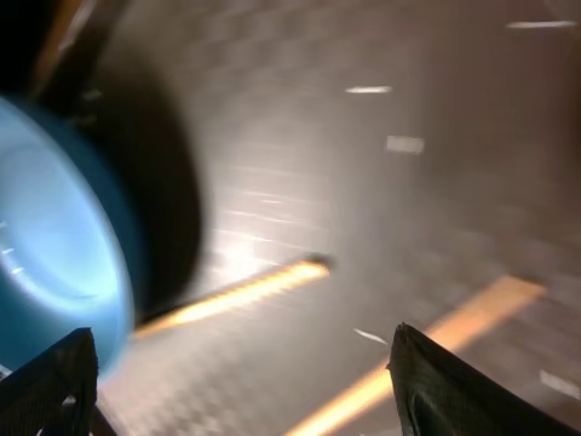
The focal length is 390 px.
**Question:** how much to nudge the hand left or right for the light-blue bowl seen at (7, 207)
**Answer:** 0.181 metres left

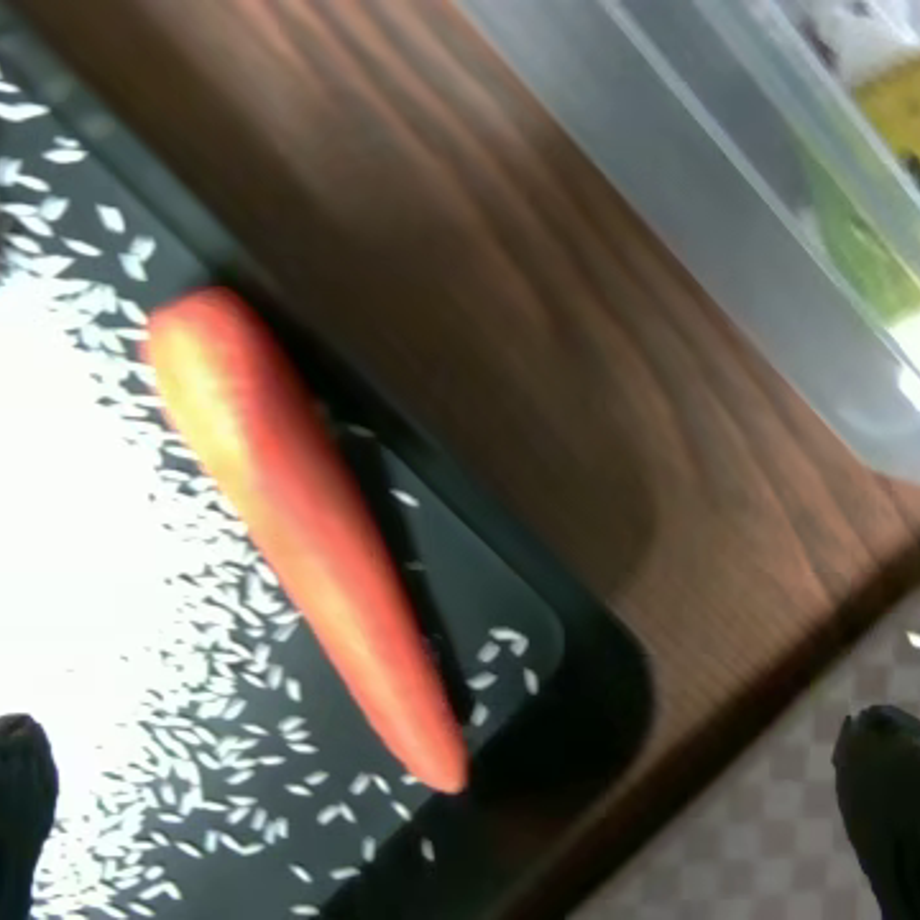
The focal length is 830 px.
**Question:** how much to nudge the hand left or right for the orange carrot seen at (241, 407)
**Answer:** 0.044 metres left

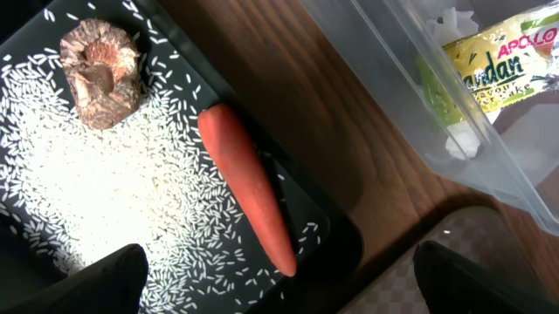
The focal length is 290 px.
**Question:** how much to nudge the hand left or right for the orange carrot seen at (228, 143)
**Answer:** 0.034 metres left

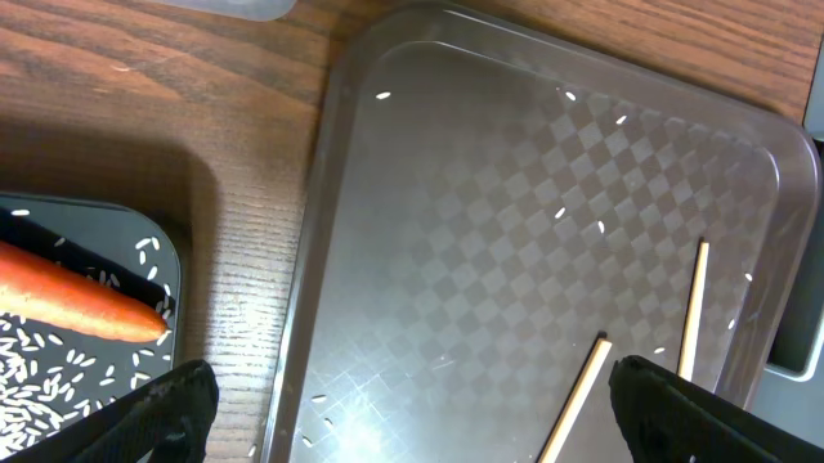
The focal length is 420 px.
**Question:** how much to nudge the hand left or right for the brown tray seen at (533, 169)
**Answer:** 0.064 metres right

